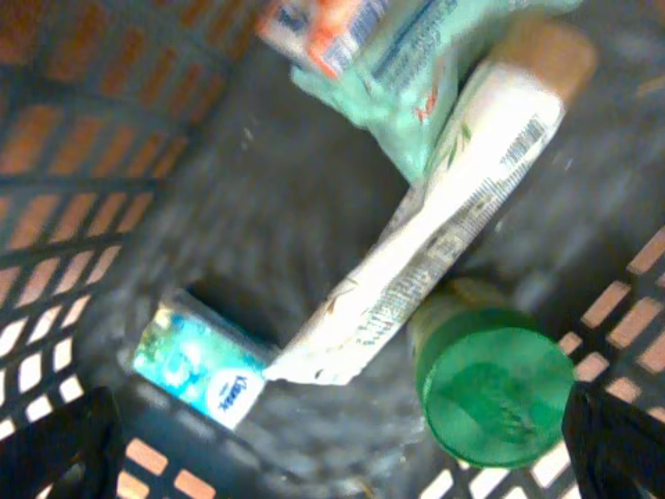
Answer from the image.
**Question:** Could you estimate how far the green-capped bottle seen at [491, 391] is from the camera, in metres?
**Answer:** 0.189 m

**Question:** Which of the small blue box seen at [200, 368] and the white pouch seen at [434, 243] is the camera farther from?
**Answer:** the small blue box

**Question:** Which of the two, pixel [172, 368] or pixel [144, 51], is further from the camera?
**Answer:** pixel [172, 368]

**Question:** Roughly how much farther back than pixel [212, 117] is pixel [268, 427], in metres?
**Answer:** 0.040 m

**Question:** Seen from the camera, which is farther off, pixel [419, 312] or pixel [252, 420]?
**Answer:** pixel [252, 420]

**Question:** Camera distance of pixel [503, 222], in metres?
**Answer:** 0.257 m

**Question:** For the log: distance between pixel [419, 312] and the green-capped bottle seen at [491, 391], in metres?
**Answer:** 0.071 m

